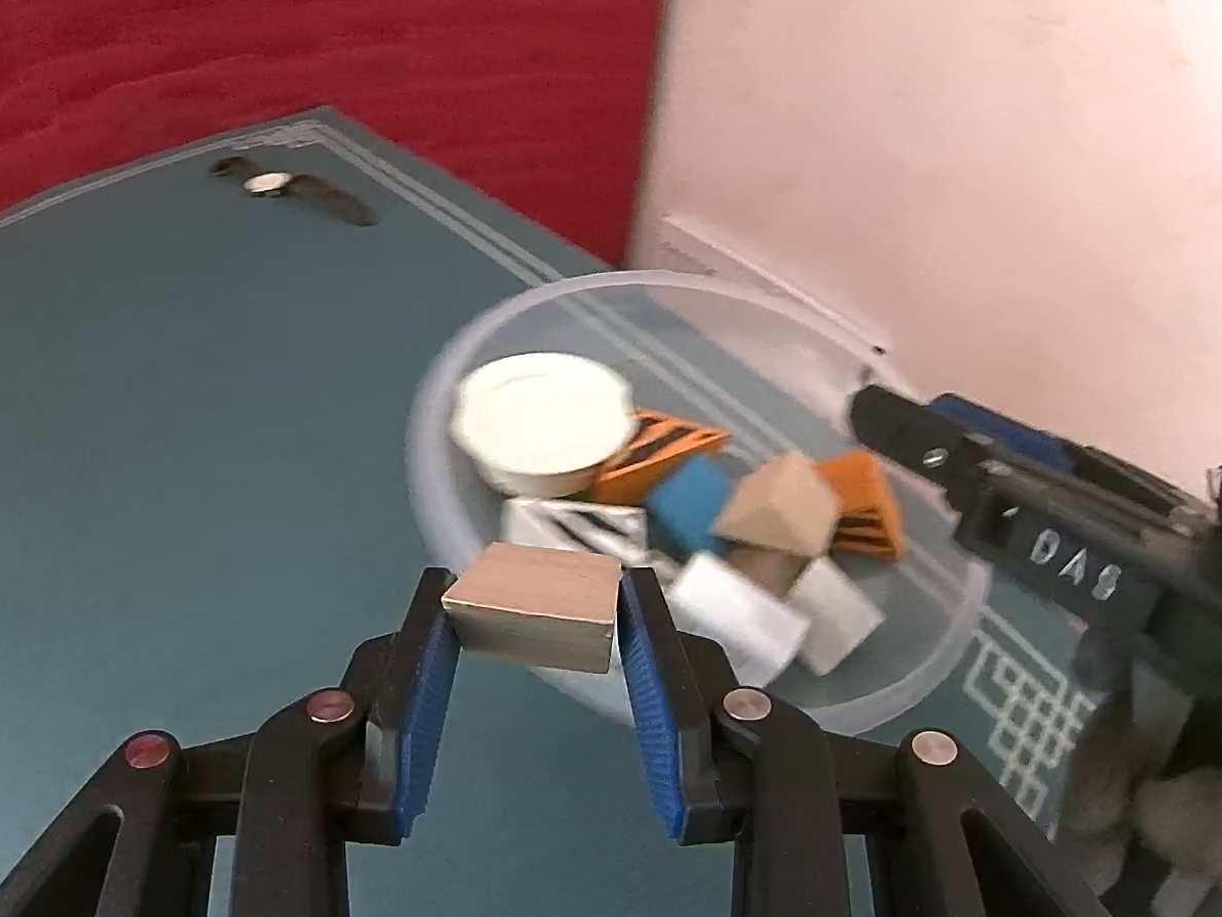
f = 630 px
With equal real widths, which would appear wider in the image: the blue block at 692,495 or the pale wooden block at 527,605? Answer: the pale wooden block
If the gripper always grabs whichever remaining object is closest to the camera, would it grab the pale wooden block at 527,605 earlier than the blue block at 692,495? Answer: yes
